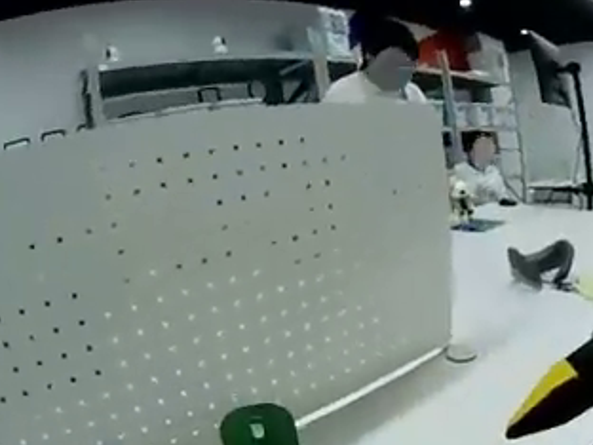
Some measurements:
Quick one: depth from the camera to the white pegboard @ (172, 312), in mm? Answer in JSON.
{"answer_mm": 363}
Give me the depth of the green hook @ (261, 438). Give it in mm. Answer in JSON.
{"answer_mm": 114}
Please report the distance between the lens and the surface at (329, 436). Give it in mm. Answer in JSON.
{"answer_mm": 420}
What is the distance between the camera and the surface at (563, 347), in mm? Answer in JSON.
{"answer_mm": 518}
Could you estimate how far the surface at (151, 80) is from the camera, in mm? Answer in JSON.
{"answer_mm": 2388}
